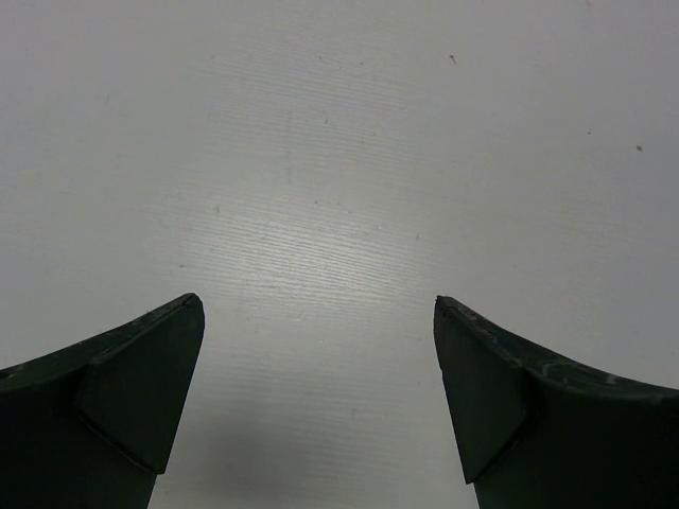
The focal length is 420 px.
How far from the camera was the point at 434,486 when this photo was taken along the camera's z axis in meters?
0.320

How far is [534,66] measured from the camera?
1.314 ft

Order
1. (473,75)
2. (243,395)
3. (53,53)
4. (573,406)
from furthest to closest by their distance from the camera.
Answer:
(473,75)
(53,53)
(243,395)
(573,406)

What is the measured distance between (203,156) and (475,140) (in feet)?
0.786

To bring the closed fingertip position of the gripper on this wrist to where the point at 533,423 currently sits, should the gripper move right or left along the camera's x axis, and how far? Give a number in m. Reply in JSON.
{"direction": "right", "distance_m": 0.043}

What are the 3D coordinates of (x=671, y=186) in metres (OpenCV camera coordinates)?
(0.332, -0.071, 0.402)

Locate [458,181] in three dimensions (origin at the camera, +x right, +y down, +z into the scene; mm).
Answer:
(112, -68, 367)

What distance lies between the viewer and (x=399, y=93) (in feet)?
1.222

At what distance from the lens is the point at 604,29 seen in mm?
422

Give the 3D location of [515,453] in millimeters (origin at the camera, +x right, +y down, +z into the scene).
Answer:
(38, 40, 85)

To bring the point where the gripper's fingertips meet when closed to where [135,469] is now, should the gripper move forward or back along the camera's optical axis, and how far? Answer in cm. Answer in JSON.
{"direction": "back", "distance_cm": 5.1}

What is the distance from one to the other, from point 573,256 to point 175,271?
1.122 ft

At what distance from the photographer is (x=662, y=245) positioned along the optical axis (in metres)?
0.390

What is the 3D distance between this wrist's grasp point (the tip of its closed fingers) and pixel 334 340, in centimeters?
18.4

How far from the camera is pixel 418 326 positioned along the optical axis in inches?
13.37

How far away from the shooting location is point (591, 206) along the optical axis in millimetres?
385

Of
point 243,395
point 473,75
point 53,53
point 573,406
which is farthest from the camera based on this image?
point 473,75

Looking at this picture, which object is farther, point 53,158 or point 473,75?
point 473,75

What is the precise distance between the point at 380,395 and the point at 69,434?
0.276 meters

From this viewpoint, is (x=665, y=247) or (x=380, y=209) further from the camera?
(x=665, y=247)

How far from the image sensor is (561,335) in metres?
0.358

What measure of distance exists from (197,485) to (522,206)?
0.348m

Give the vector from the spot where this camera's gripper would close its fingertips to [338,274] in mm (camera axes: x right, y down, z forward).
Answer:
(11, -4, 187)

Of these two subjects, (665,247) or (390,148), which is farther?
(665,247)

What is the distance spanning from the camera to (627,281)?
37.7cm

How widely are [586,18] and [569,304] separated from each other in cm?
29.6

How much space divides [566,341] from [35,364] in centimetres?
38.3
